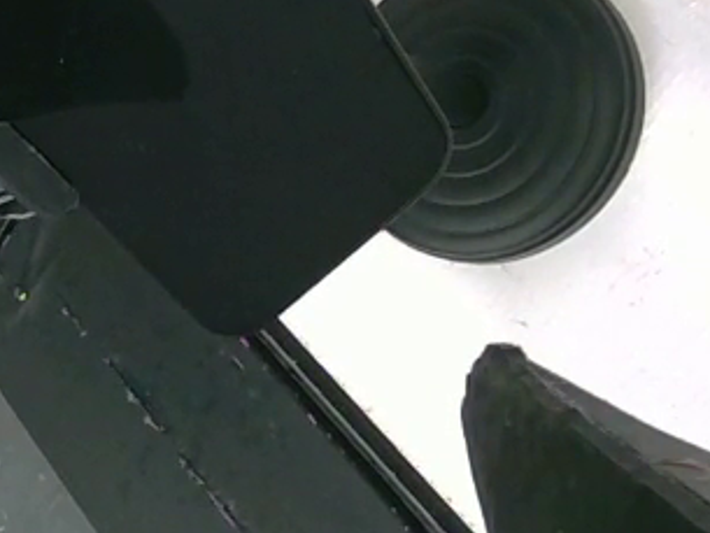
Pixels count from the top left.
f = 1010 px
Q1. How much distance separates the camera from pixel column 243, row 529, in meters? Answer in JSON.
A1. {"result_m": 0.430}

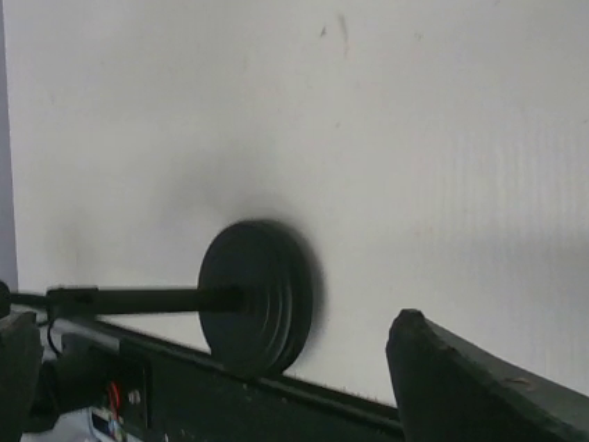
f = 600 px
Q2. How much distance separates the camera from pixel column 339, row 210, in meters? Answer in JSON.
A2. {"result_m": 0.388}

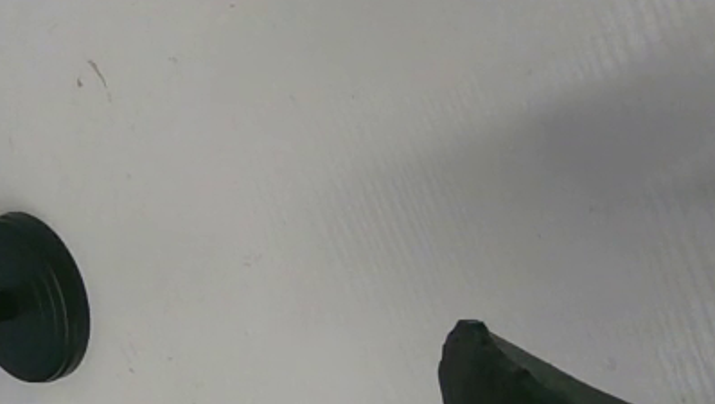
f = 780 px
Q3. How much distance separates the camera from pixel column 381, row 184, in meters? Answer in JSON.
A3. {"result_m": 0.337}

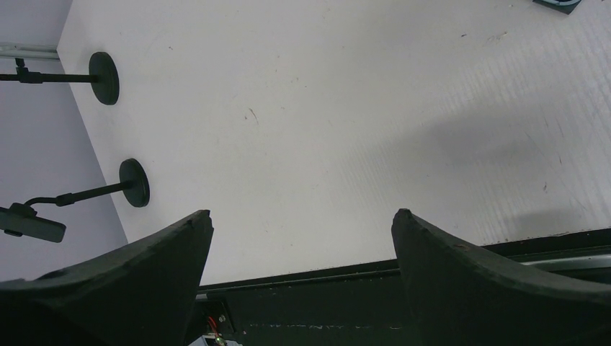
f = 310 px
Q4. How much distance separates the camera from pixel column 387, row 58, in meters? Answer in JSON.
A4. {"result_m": 0.298}

